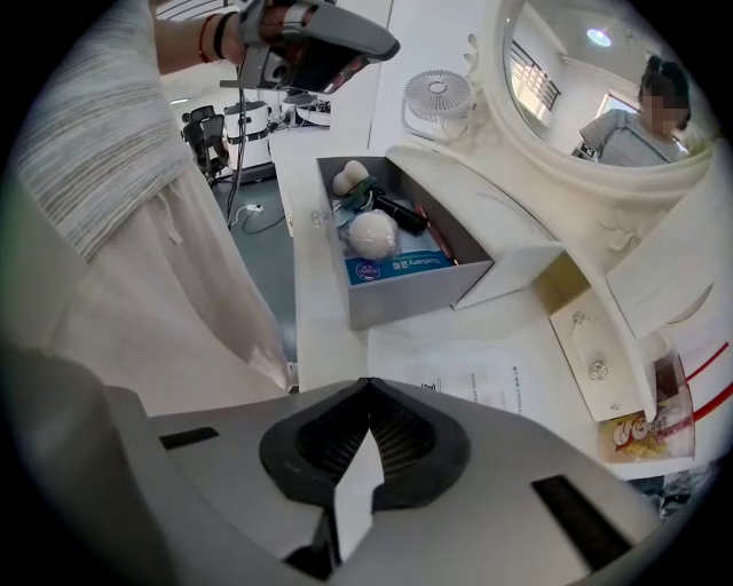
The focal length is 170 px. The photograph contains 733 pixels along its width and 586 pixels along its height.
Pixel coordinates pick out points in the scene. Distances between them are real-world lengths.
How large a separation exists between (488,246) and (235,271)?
0.339 meters

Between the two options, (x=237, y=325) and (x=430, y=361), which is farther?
(x=237, y=325)

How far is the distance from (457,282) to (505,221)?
108mm

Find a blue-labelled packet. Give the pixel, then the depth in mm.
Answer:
(394, 267), 169 mm

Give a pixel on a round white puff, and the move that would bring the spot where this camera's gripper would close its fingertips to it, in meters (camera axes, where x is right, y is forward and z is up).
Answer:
[372,232], offset (0.009, 0.031, 0.103)

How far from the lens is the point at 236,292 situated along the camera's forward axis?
0.258 meters

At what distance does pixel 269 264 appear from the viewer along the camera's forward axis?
45.54 inches

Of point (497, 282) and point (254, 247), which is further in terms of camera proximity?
point (254, 247)

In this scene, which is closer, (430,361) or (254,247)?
(430,361)

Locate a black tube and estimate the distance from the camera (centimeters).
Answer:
[399, 211], 19.5 centimeters

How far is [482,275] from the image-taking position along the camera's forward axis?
0.123 meters

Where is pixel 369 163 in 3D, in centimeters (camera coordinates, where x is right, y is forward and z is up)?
(-0.1, 22.9, 20.2)

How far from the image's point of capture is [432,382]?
12.1 cm

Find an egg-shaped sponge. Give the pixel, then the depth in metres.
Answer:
[351, 174], 0.214 metres

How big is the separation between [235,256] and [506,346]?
1.261 ft

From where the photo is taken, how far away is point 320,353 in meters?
0.126

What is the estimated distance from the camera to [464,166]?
0.243 metres

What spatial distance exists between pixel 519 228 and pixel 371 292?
0.596 ft

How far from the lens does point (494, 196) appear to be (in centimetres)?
18.5

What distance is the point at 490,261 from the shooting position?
11.1 cm

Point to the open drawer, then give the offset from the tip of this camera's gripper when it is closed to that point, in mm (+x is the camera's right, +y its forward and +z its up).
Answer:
[411, 297], offset (36, 10, 51)

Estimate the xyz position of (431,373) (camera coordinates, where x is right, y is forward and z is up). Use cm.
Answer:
(4.8, 12.5, -6.3)
